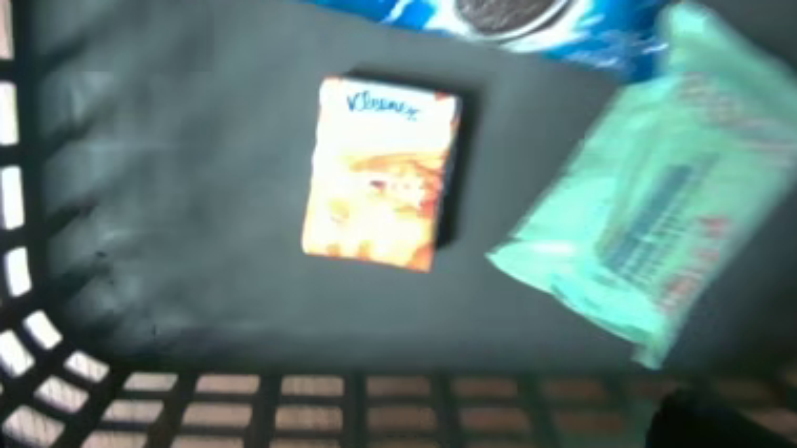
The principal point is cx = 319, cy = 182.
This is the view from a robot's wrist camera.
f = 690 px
Q1. Relative to the gripper's fingertips, what are the x, y and z of the pale green soft pack? Camera axes x right, y down, z forward; units mm.
A1. [142, -30, 175]

